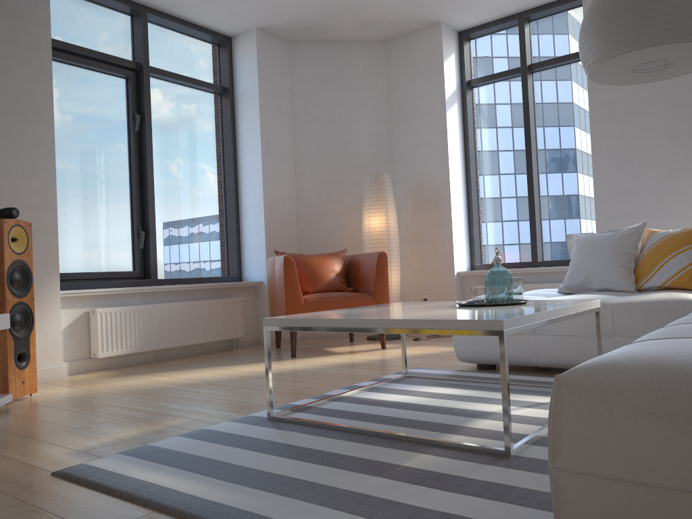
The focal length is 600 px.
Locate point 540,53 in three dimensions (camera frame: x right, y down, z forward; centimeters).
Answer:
(183, -193, 563)

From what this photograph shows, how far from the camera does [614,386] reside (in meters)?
1.07

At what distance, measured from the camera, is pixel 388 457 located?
196 cm

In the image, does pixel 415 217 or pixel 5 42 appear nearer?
pixel 5 42

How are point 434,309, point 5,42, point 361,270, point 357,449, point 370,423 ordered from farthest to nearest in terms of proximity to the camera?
point 361,270 > point 5,42 > point 434,309 > point 370,423 > point 357,449

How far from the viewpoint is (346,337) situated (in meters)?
5.93

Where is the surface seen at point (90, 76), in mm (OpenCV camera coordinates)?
(-2058, -1471, 4822)

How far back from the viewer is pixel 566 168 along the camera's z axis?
5.49 m

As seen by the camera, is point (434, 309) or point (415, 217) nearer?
point (434, 309)

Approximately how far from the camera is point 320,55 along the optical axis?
6.06 m

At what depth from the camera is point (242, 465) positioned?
1938mm

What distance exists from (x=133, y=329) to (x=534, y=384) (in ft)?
9.82

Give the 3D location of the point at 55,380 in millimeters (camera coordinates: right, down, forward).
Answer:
(-1939, 804, 3994)

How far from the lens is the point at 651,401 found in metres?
1.02

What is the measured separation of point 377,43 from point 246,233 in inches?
93.1

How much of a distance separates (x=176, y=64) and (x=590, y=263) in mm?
3983

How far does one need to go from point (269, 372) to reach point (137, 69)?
3.60 metres

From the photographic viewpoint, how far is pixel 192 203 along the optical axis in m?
5.55

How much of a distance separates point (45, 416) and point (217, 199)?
320 cm

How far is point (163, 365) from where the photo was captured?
14.9 feet

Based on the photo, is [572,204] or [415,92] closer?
[572,204]

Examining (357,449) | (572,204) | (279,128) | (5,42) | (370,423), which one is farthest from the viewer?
(279,128)

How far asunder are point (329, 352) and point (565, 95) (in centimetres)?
318
